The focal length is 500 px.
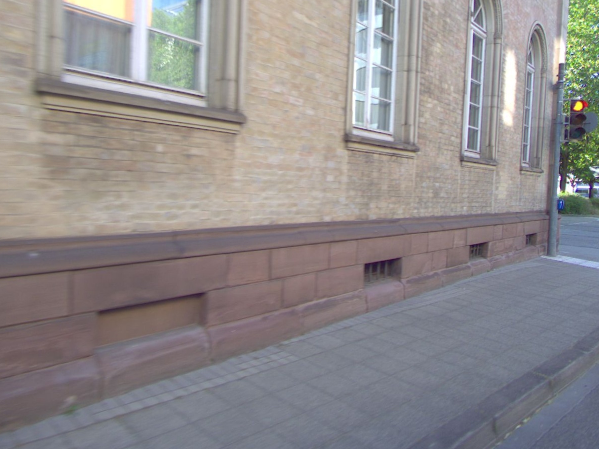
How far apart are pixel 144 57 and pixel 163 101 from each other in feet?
1.75

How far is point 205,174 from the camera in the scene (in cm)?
361

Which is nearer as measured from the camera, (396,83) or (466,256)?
(396,83)

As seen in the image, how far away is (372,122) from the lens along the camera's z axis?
19.7 ft

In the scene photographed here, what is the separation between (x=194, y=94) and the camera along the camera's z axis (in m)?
3.72

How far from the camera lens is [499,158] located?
838 centimetres

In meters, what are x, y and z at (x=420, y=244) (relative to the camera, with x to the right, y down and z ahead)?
(1.50, 0.24, 6.21)

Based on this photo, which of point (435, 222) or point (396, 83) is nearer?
point (396, 83)

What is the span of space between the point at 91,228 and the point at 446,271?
508cm

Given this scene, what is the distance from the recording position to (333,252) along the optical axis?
476 centimetres

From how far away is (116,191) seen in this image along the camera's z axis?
3.07 m

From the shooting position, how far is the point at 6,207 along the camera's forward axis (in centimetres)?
260

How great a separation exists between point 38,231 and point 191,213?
107cm

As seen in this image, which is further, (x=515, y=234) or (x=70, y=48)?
(x=515, y=234)

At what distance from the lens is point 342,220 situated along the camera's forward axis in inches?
197

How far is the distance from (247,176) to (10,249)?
1.81 meters

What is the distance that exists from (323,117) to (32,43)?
264 centimetres

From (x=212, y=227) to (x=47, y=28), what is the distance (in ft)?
5.40

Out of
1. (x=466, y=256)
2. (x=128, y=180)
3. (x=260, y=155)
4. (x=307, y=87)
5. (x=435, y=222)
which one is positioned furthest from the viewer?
(x=466, y=256)

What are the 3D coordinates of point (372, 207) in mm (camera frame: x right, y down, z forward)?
(805, -181, 5484)

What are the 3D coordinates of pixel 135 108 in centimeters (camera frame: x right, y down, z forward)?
(-104, -71, 311)

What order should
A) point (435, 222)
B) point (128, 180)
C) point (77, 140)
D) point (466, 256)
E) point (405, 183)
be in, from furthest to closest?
1. point (466, 256)
2. point (435, 222)
3. point (405, 183)
4. point (128, 180)
5. point (77, 140)

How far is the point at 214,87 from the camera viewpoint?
3.78 m
